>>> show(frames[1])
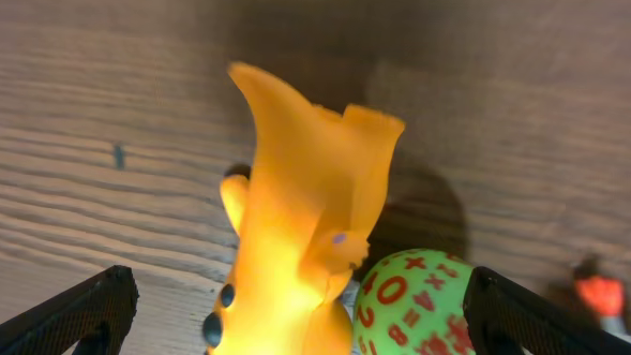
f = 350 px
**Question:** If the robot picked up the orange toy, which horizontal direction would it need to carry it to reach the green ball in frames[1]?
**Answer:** right

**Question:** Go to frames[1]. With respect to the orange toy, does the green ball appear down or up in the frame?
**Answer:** down

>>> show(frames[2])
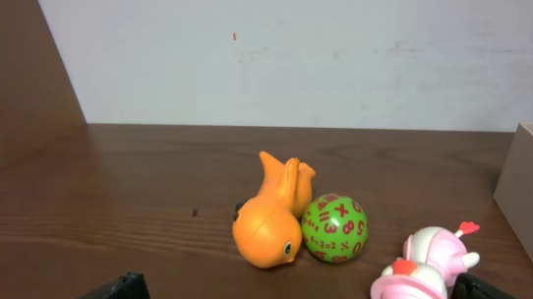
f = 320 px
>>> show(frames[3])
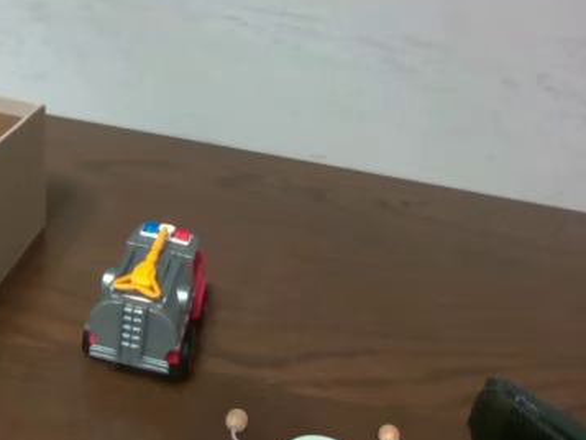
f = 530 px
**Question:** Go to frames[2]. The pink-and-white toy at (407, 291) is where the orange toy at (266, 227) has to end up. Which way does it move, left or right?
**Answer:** right

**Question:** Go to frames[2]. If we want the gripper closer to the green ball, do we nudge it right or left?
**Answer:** right

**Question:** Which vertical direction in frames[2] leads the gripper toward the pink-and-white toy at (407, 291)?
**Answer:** down

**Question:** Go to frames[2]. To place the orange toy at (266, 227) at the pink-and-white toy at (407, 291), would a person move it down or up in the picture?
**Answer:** down

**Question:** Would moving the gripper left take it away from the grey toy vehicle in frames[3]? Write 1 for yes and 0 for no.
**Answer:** 0

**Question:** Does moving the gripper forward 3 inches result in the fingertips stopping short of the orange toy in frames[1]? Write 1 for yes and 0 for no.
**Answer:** 0

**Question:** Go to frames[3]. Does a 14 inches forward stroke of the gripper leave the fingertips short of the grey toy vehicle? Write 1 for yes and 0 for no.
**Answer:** 0

